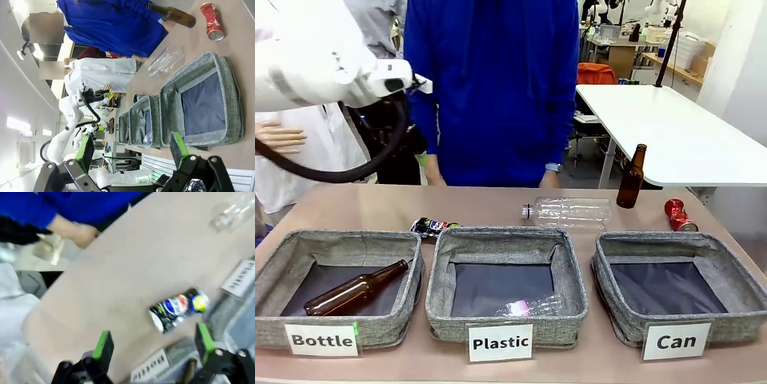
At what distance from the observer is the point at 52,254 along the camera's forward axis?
131.3cm

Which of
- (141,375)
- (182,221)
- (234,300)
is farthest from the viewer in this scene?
(182,221)

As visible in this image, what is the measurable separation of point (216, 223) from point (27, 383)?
0.888 m

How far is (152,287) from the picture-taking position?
35.1 centimetres

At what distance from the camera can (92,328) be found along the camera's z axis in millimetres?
371

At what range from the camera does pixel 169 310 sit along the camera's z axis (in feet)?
1.010

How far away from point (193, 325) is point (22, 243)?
121.8cm

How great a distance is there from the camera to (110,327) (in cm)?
36.5

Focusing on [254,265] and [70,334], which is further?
[70,334]

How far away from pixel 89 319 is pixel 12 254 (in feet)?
5.187

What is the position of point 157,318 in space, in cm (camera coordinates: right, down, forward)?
(6.2, 6.1, 30.0)

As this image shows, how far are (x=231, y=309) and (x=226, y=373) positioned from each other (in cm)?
22.5

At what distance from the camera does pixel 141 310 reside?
35.5cm

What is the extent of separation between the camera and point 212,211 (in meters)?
0.330

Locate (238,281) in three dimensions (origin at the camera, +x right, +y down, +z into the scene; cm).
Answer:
(25.6, -1.5, 28.2)

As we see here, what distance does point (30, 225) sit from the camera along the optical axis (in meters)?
0.834

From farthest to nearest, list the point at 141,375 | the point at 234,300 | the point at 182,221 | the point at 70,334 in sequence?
the point at 70,334, the point at 182,221, the point at 141,375, the point at 234,300

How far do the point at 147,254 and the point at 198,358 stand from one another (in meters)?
0.288

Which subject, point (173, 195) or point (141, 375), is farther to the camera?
point (173, 195)

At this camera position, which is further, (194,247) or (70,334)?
(70,334)

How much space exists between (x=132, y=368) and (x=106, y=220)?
425 mm

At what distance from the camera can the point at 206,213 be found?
1.091 ft

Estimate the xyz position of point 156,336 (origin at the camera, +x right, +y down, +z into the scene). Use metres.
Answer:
(0.071, 0.118, 0.350)
